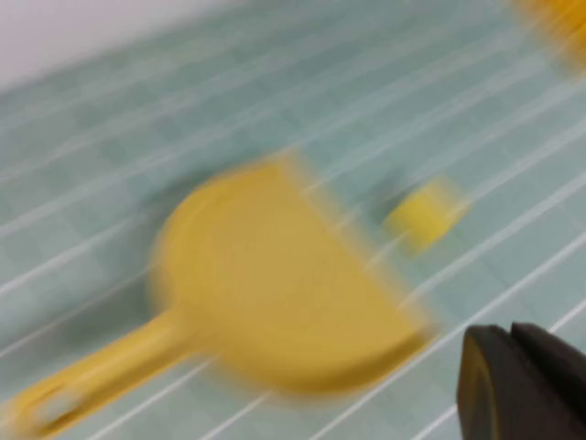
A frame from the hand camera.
Depth of the dustpan at (x=276, y=285) from the viewer in inches? Tell me briefly.
Estimated at 16.0 inches.
Tell me if the cube at (x=423, y=214) is beyond 30 inches from the camera. Yes or no?
no
i need the depth for the surface at (x=244, y=53)
I need it in inches. Tell me briefly.
Roughly 19.7 inches from the viewpoint.
Estimate, in the real 3D scene, the distance from the surface at (x=244, y=53) to the surface at (x=449, y=319). I need it in inches. Tell me briefly.
11.4 inches
Let me know the depth of the surface at (x=347, y=133). I need it in inches. Tell me briefly.
The camera is 18.8 inches from the surface at (x=347, y=133).
